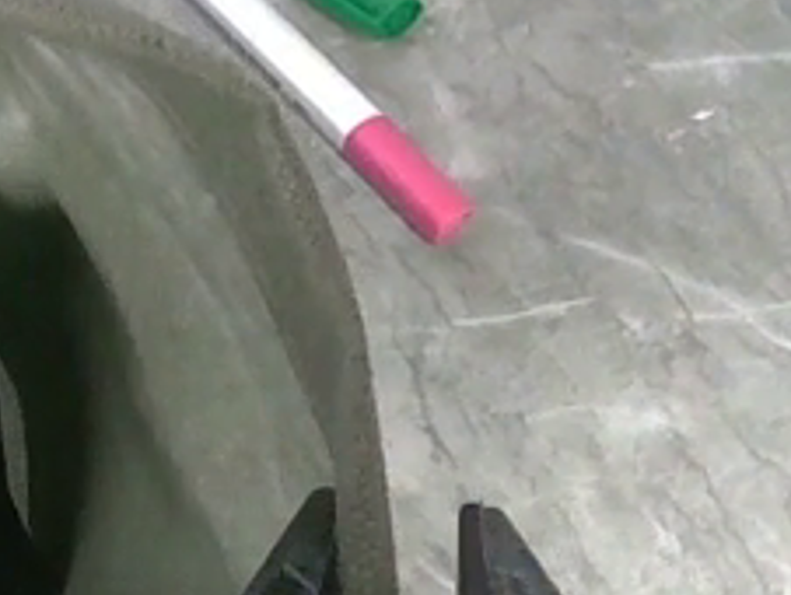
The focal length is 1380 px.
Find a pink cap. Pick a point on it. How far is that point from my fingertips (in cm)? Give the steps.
Where the fingertips would meet: at (441, 539), depth ≈ 14.9 cm
Pink cap: at (383, 155), depth ≈ 29.9 cm
Forward = object depth − fingertip depth = 29.9 − 14.9 = 15.0 cm
Right of the fingertips ≈ -1.1 cm
Down from the fingertips ≈ -6.4 cm
Straight-line distance = √(forward² + right² + down²) = √(15.0² + (-1.1)² + (-6.4)²) = 16.3 cm
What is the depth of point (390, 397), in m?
0.310
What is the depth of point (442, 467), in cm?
30.7
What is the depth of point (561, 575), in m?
0.301
